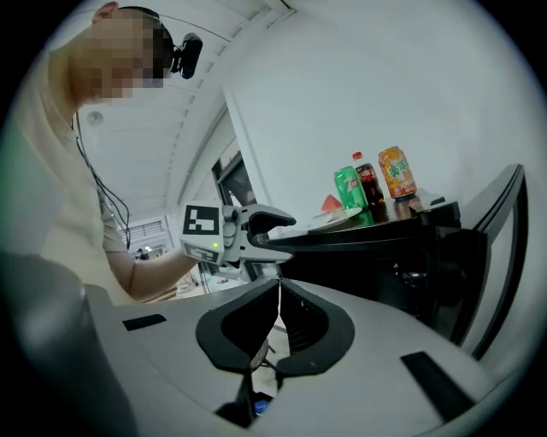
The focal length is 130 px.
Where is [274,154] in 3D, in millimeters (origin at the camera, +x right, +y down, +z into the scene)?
(-31, -376, 710)

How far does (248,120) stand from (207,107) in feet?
3.285

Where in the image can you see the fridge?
(401, 255)

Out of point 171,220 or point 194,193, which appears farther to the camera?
point 171,220

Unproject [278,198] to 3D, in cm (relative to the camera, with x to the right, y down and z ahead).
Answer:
(-1.1, -11.8, 76.5)

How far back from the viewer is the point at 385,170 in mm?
232

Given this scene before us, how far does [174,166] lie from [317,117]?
2.860 metres

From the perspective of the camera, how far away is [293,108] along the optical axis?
0.568 m

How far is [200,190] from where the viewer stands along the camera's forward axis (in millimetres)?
2070

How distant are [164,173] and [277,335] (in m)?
3.541

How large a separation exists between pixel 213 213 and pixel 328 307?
0.620 feet

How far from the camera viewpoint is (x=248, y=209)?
9.56 inches

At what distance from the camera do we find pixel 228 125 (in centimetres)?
124.7

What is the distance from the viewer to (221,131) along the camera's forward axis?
4.406 feet

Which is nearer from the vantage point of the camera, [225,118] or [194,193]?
[225,118]

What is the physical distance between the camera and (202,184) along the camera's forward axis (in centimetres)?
196.7

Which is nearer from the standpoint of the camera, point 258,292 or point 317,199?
point 258,292

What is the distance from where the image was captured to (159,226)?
3.283 metres
